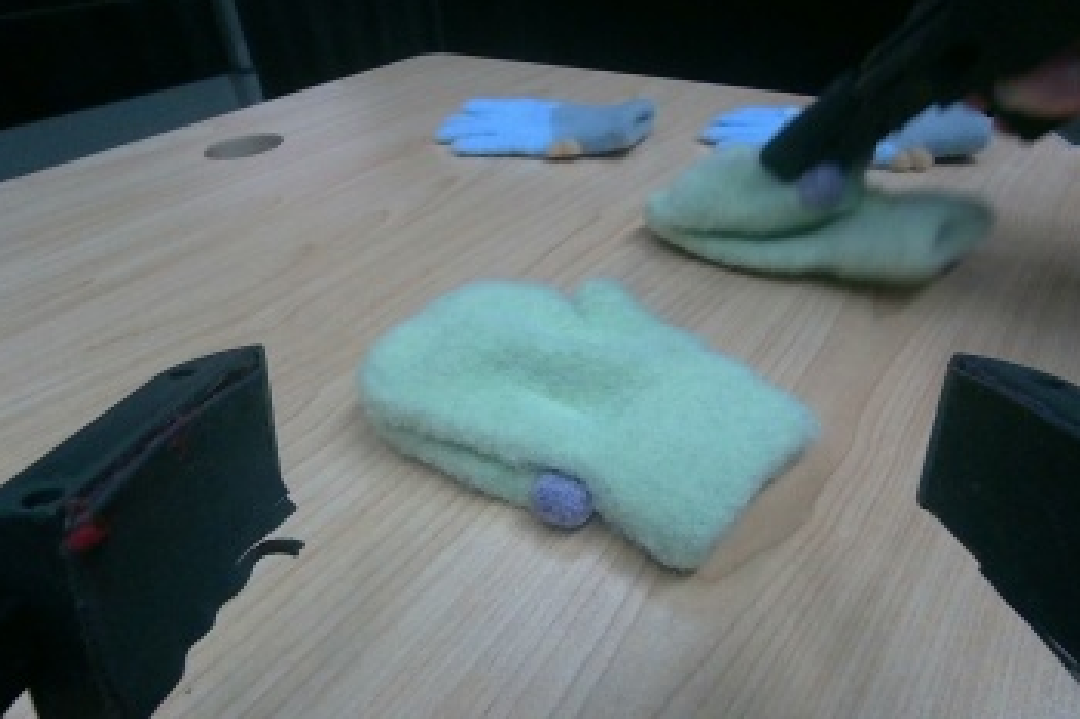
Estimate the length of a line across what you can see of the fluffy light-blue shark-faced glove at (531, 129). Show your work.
Real span ≈ 12.9 cm
Edge pixels: (439, 129), (649, 129)
Span in the image = 649 − 439 = 210 px
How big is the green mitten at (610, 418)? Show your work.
Real span ≈ 10.5 cm
Edge pixels: (411, 319), (758, 493)
Span in the image = √((758 − 411)² + (493 − 319)²) = 388 px
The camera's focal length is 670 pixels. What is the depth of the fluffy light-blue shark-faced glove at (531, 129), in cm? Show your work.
Depth = focal length × real span ÷ span in the image = 670 × 12.9 ÷ 210 = 41.2 cm
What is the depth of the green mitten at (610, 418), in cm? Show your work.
Depth = focal length × real span ÷ span in the image = 670 × 10.5 ÷ 388 = 18.1 cm
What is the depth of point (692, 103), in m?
0.44
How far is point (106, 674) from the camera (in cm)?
6.2
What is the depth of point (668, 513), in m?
0.15
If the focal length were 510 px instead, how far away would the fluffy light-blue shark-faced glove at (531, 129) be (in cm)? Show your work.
Depth = focal length × real span ÷ span in the image = 510 × 12.9 ÷ 210 = 31.3 cm
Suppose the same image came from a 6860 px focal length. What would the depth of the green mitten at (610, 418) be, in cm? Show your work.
Depth = focal length × real span ÷ span in the image = 6860 × 10.5 ÷ 388 = 185.6 cm
